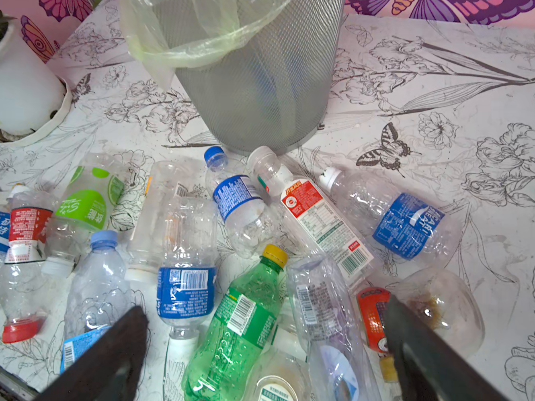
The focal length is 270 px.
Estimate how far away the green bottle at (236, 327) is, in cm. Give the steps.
Actual size ≈ 5.9 cm
Opposite edges: (213, 317), (266, 341)
Size in the image = √((266 - 213)² + (341 - 317)²) = 58 px
Distance from the camera = focal length · actual size / size in the image = 270 · 5.9 / 58 = 27.5 cm
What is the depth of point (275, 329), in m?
0.298
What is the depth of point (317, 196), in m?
0.323
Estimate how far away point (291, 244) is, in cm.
36.3
